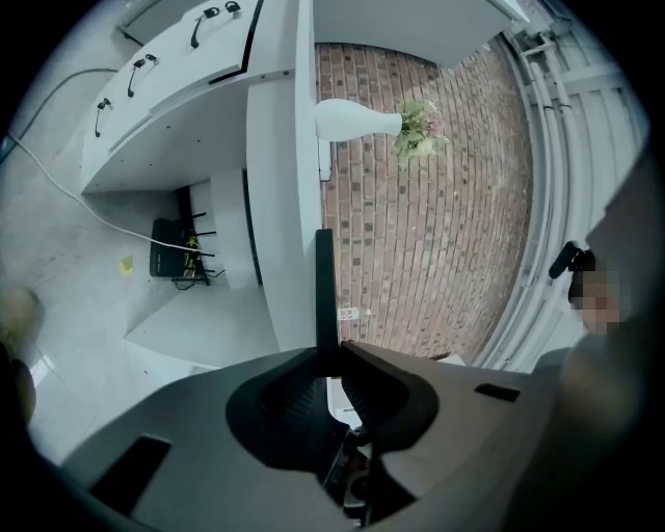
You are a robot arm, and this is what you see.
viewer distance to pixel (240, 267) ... 24 inches
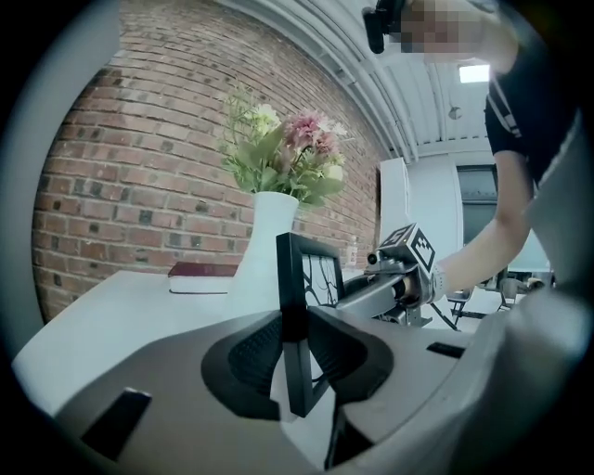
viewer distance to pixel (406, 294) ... 6 inches
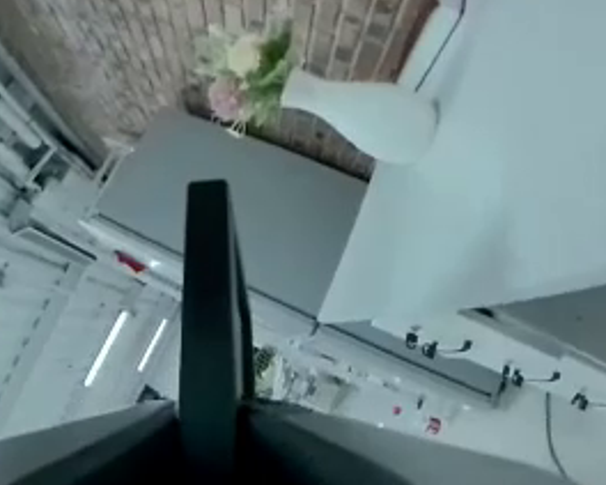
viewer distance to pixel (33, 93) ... 62 inches
